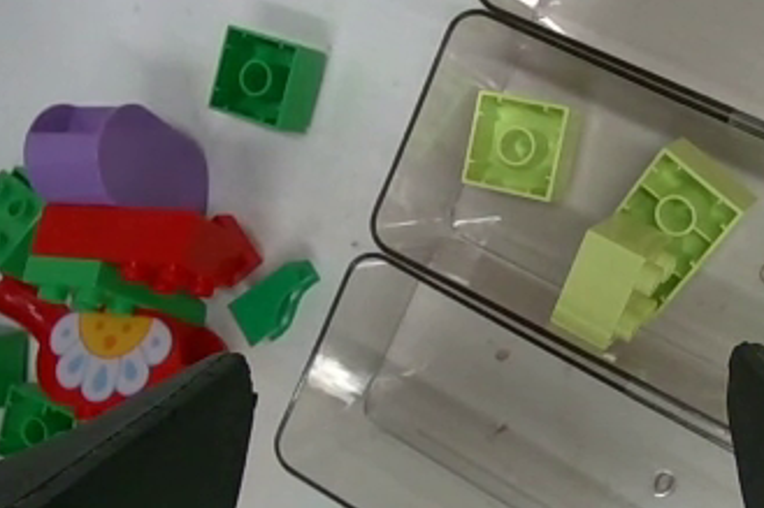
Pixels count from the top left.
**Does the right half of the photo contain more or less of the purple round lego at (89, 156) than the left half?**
less

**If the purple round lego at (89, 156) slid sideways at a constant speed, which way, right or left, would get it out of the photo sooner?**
left

